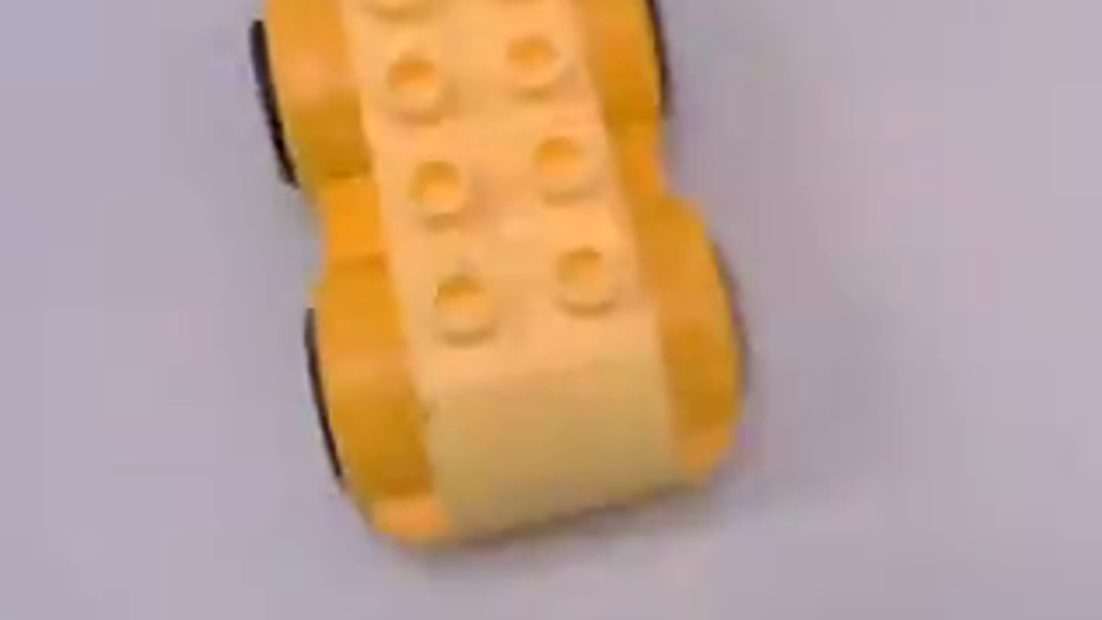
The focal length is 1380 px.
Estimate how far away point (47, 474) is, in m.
0.20
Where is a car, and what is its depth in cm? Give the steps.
Location: (491, 180)
Endpoints: (318, 251), (668, 181)
Size in the image = sqrt((668 - 318)^2 + (251 - 181)^2) = 357 px
Physical size ≈ 4.9 cm
Distance from the camera = focal length * physical size / size in the image = 1380 * 4.9 / 357 = 18.9 cm
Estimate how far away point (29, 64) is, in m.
0.23
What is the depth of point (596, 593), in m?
0.20
